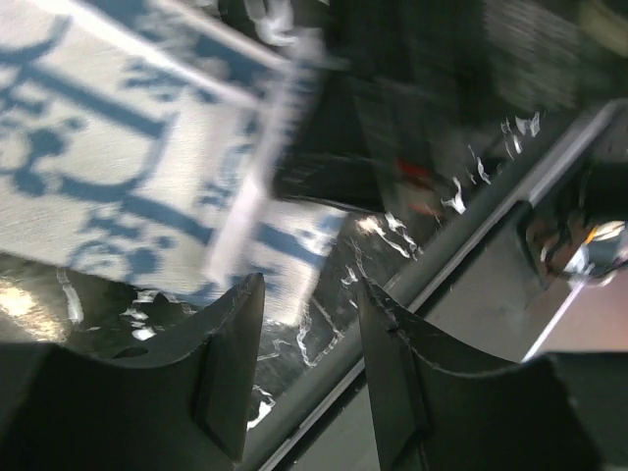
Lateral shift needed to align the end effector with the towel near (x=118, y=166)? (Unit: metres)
Something like 0.093 metres to the left.
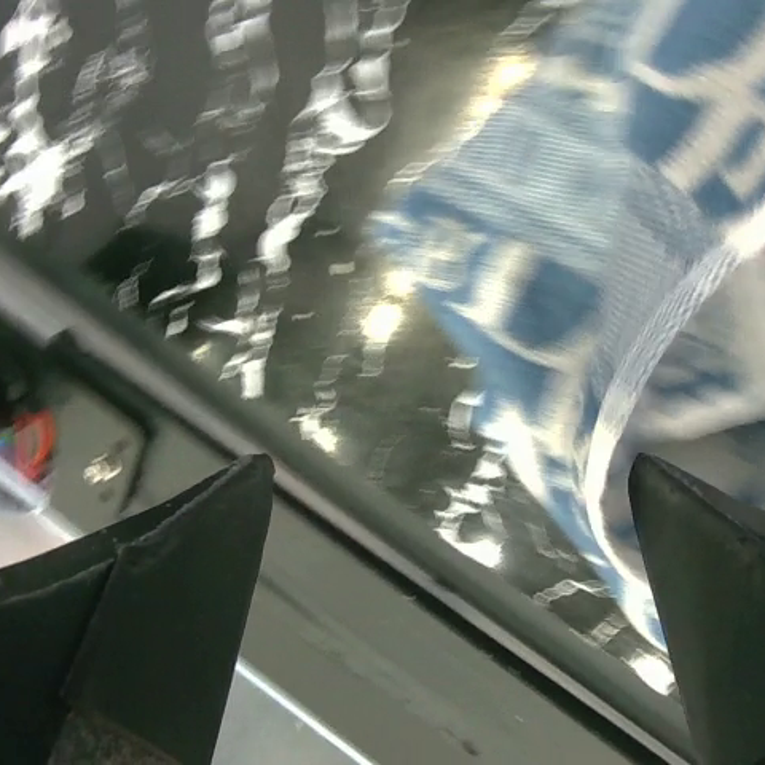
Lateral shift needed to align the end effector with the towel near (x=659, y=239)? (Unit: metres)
Something like 0.055 metres to the right.
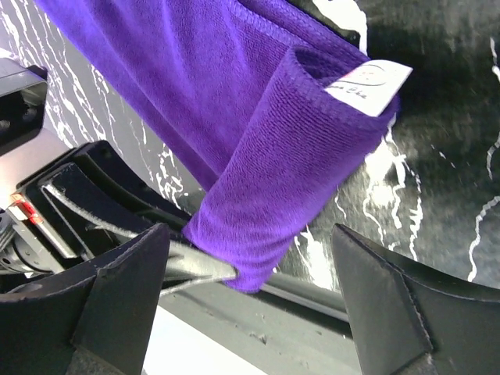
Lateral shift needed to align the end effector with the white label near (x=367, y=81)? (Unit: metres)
Something like 0.045 metres to the right.
